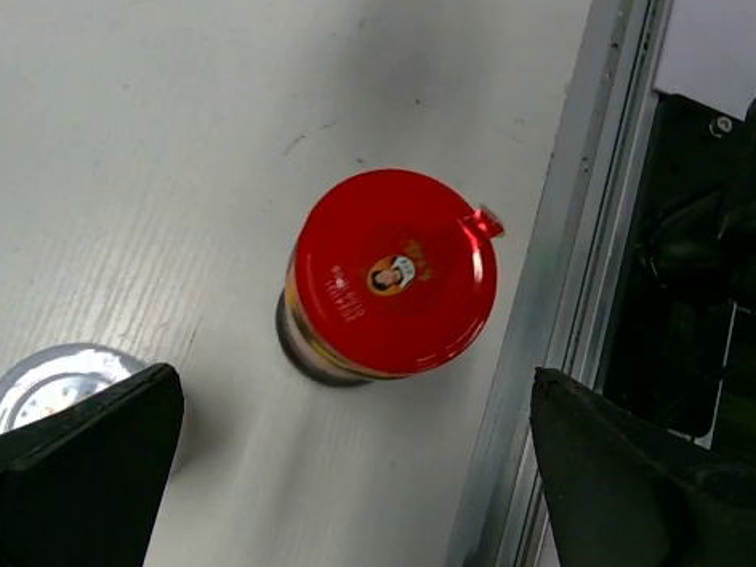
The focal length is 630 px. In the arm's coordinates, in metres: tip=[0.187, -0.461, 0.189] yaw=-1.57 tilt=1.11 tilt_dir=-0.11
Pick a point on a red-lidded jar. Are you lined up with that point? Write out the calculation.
Red-lidded jar: pixel (391, 276)
Where the gripper would land if it went straight down: (292, 416)
Offset right in the picture ≈ 0.018 m
Offset up in the picture ≈ 0.036 m
Picture right, in the arm's axes = (cos(yaw), sin(yaw)) = (cos(-1.57), sin(-1.57)) = (0.001, -1.000)
Picture up, in the arm's axes = (-sin(yaw), cos(yaw)) = (1.000, 0.001)
Move = offset right × picture right + offset up × picture up = 0.018 × (0.001, -1.000) + 0.036 × (1.000, 0.001) = (0.036, -0.018) m
New position = tip + move = (0.187, -0.461) + (0.036, -0.018) = (0.223, -0.479) m
Length of the move = √(0.036² + (-0.018)²) = 0.040 m
Lined up (within 0.02 m)? 0.040 ≥ 0.02, so no
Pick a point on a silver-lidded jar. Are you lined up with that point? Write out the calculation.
Silver-lidded jar: pixel (55, 388)
Where the gripper would land if it went straight down: (292, 416)
Offset right in the picture ≈ -0.110 m
Offset up in the picture ≈ 0.010 m
Picture right, in the arm's axes = (cos(yaw), sin(yaw)) = (cos(-1.57), sin(-1.57)) = (0.001, -1.000)
Picture up, in the arm's axes = (-sin(yaw), cos(yaw)) = (1.000, 0.001)
Move = offset right × picture right + offset up × picture up = -0.110 × (0.001, -1.000) + 0.010 × (1.000, 0.001) = (0.010, 0.110) m
New position = tip + move = (0.187, -0.461) + (0.010, 0.110) = (0.197, -0.351) m
Length of the move = √(0.010² + 0.110²) = 0.110 m
Lined up (within 0.02 m)? 0.110 ≥ 0.02, so no
